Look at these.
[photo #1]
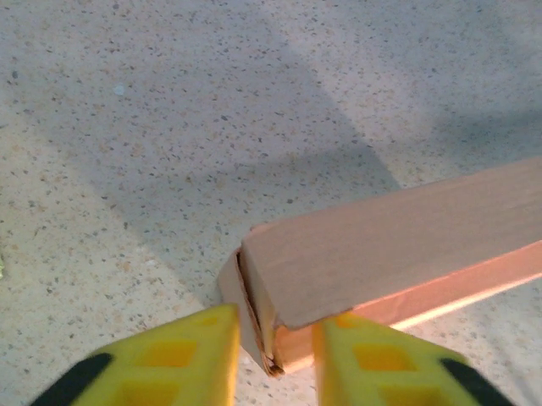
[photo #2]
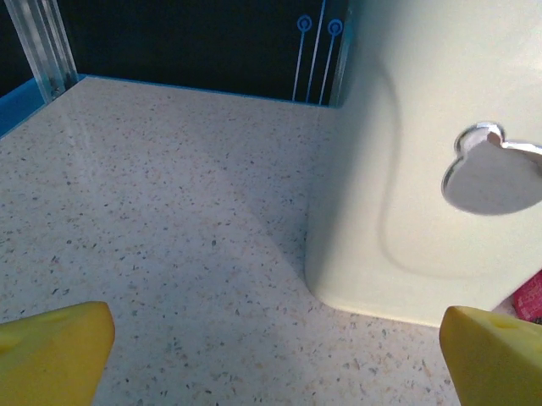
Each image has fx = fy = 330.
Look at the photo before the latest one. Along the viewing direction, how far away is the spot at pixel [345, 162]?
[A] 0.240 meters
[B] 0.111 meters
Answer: [A] 0.240 meters
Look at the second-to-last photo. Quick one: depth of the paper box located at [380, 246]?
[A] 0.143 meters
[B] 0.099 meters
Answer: [B] 0.099 meters
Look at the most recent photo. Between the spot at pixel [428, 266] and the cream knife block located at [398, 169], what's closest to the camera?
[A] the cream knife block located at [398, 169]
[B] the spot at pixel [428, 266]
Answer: [A] the cream knife block located at [398, 169]
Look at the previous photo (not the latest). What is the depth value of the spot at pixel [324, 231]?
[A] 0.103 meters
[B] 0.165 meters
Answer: [A] 0.103 meters
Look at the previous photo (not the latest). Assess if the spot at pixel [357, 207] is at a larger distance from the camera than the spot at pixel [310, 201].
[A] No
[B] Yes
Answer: [A] No
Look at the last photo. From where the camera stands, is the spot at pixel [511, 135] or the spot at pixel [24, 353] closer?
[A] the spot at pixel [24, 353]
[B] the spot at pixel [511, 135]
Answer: [A] the spot at pixel [24, 353]
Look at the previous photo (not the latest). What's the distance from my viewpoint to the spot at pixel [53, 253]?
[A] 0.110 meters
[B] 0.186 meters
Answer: [B] 0.186 meters
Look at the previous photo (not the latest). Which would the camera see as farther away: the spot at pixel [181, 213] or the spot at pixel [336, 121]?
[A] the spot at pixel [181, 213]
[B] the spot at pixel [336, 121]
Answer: [B] the spot at pixel [336, 121]
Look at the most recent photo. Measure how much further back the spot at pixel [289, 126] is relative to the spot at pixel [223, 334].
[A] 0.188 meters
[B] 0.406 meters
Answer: [A] 0.188 meters
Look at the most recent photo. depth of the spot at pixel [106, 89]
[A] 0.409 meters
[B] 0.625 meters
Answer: [A] 0.409 meters
